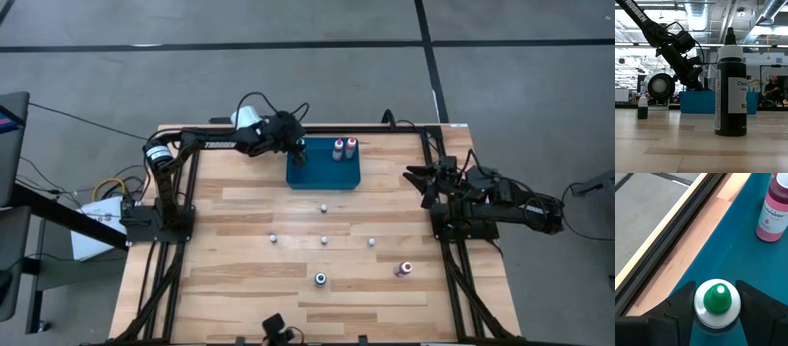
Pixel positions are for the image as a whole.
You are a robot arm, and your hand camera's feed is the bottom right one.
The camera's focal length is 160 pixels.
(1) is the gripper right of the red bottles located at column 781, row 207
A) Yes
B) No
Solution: B)
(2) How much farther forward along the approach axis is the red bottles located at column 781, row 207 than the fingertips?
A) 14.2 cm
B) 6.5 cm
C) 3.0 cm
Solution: B)
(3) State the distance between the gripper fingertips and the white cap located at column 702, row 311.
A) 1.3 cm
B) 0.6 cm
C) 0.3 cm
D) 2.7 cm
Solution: D)
